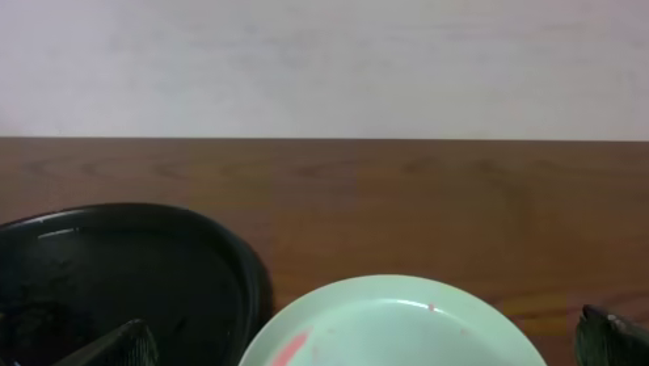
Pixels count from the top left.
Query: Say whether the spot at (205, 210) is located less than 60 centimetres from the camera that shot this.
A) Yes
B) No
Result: A) Yes
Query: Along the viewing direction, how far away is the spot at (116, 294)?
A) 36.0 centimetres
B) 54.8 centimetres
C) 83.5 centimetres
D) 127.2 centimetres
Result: A) 36.0 centimetres
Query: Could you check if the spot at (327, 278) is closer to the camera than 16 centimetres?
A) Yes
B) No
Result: B) No
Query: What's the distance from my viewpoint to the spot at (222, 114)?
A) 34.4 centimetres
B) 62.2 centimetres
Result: B) 62.2 centimetres
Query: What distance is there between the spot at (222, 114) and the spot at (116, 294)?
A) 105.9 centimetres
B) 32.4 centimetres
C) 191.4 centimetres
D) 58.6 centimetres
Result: B) 32.4 centimetres
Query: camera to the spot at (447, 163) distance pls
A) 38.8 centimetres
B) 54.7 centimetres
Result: B) 54.7 centimetres
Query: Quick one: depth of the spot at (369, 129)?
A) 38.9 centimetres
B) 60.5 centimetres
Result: B) 60.5 centimetres
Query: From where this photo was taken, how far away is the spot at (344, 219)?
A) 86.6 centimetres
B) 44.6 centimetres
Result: B) 44.6 centimetres
